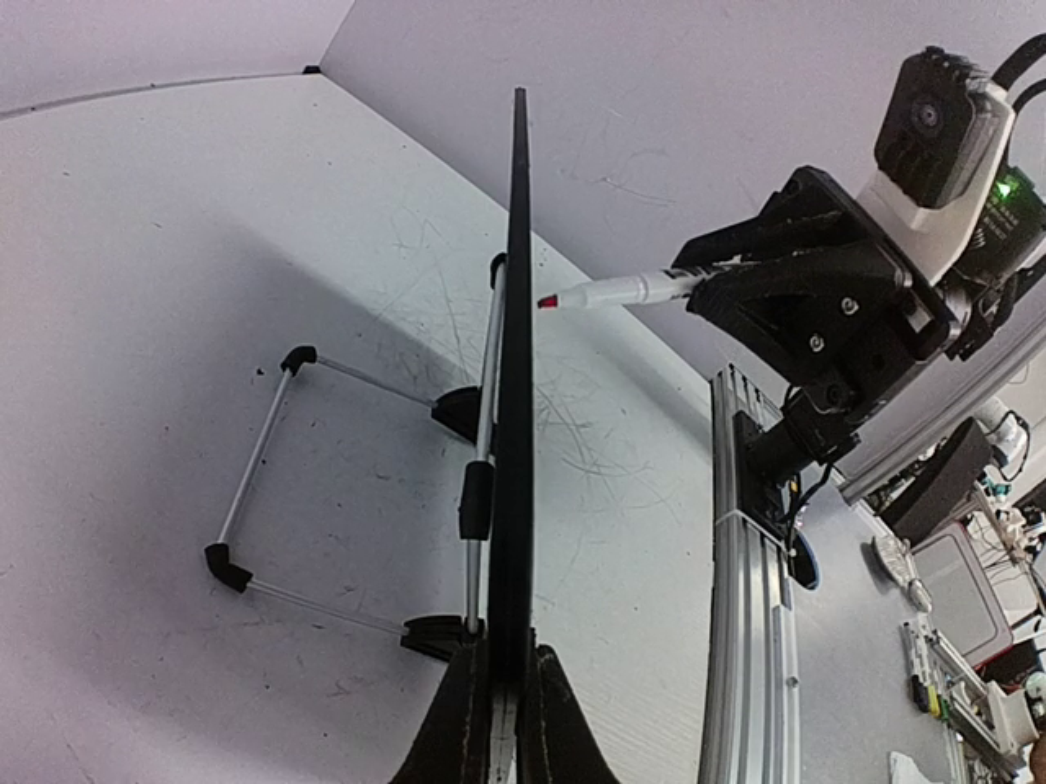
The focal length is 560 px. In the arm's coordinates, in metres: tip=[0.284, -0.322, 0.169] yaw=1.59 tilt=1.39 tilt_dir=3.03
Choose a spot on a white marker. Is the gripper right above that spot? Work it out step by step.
White marker: pixel (666, 285)
Spot straight below the gripper: (291, 770)
Error right in the picture ≈ 0.033 m
Error up in the picture ≈ 0.111 m
Picture right, in the arm's axes = (cos(yaw), sin(yaw)) = (cos(1.59), sin(1.59)) = (-0.019, 1.000)
Picture up, in the arm's axes = (-sin(yaw), cos(yaw)) = (-1.000, -0.019)
Move = error right × picture right + error up × picture up = 0.033 × (-0.019, 1.000) + 0.111 × (-1.000, -0.019) = (-0.112, 0.031) m
Goal = tip + move = (0.284, -0.322) + (-0.112, 0.031) = (0.172, -0.291) m
Distance to move = √((-0.112)² + 0.031²) = 0.116 m
Lined up (within 0.02 m)? 0.116 ≥ 0.02, so no
